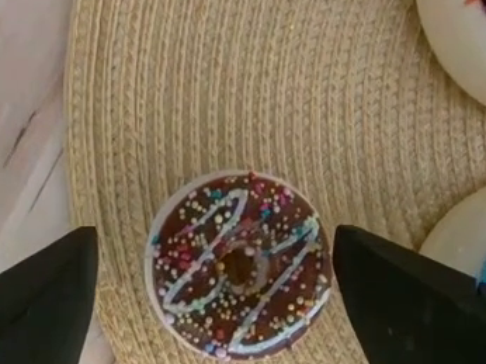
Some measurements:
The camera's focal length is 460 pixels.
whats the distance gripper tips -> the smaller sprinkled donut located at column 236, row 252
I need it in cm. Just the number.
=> 0.3
